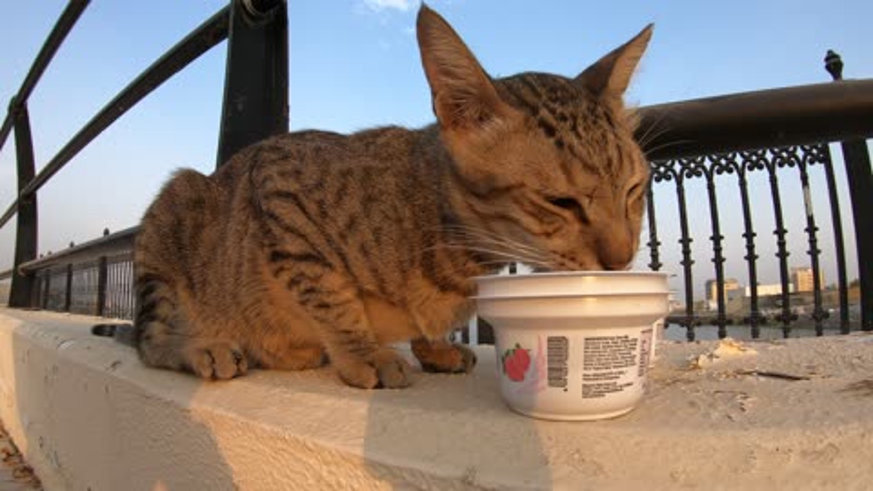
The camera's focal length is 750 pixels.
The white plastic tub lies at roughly 15 in from the camera.
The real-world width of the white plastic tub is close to 3 in.
